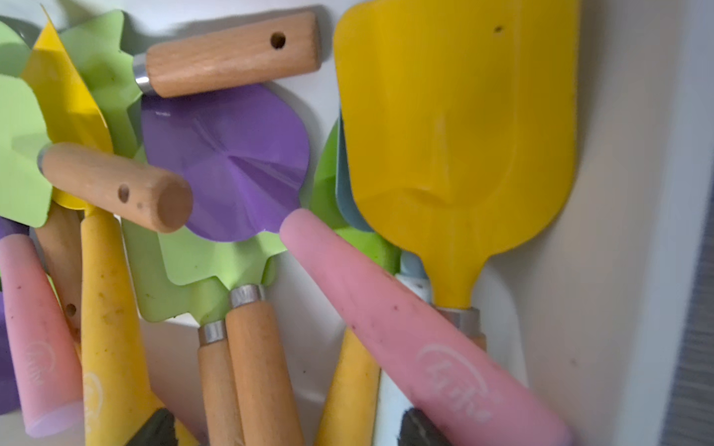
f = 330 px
**Looking at this photo, what's the depth of the yellow shovel at 458,113? A rough figure will do.**
Its depth is about 108 millimetres.

**Looking at this photo, what's the depth of the spot at 408,90? A rough figure will do.**
Its depth is about 111 millimetres.

**Looking at this photo, what's the depth of the spot at 174,93? A rough figure will do.**
Its depth is about 139 millimetres.

**Looking at this photo, what's the depth of the pink handle at 427,345? A rough figure will do.**
Its depth is about 93 millimetres.

**Looking at this photo, what's the depth of the spot at 210,38? A rough figure will do.**
Its depth is about 130 millimetres.

**Looking at this photo, what's the depth of the spot at 430,431? A rough figure will do.**
Its depth is about 84 millimetres.

**Which one's further back, the spot at 416,308 or the spot at 364,217?**
The spot at 364,217, by depth.

**i need the depth for the spot at 338,68
A rough figure will do.**
It's 115 millimetres away.

